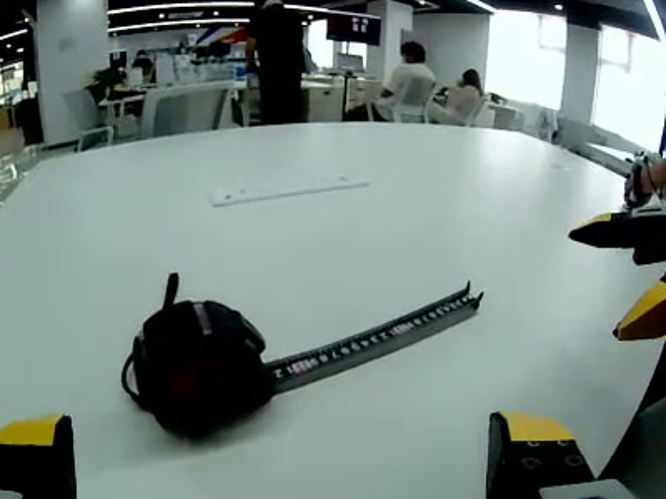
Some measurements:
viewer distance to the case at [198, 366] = 19 centimetres
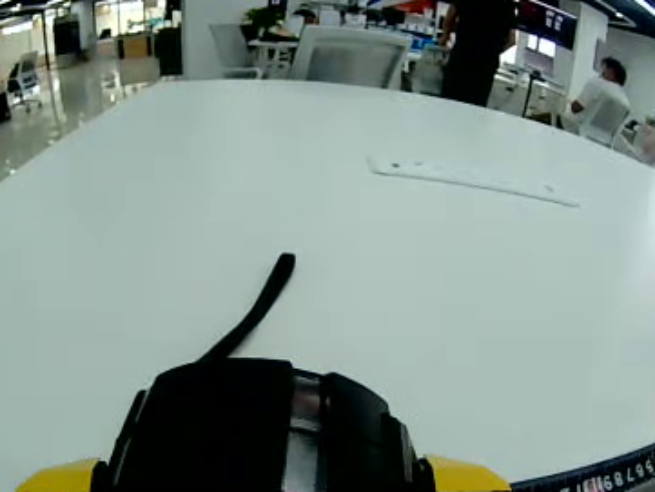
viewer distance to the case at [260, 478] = 6 centimetres
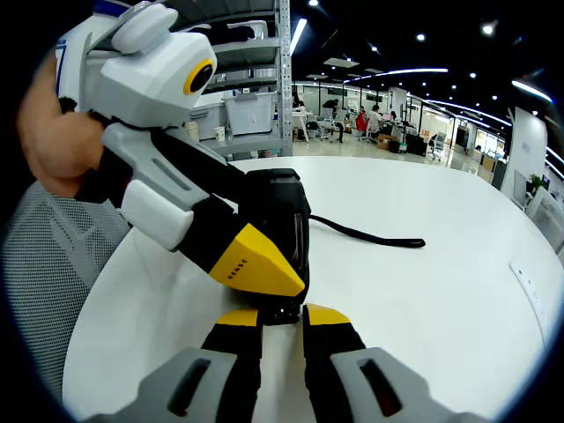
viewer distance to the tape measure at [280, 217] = 10 centimetres
